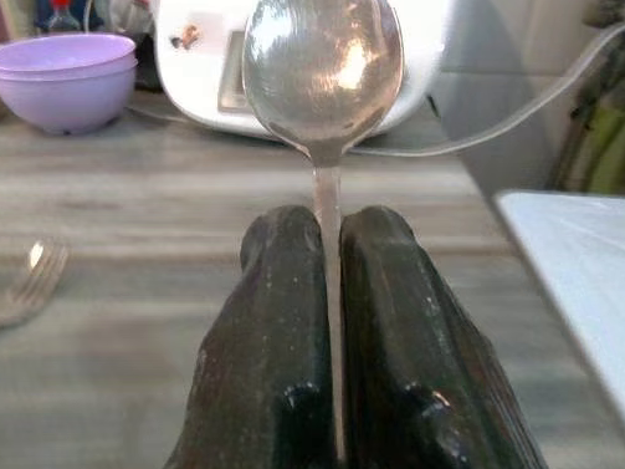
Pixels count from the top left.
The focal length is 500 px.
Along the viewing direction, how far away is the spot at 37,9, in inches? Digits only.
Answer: 24.7
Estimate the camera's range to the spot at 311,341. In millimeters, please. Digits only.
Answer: 62
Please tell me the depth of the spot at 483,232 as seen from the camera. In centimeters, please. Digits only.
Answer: 33.6
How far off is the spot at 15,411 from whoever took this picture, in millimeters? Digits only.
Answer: 198
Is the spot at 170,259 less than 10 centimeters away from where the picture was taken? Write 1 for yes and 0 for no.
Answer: 0
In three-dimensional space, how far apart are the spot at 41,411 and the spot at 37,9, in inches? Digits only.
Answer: 24.4
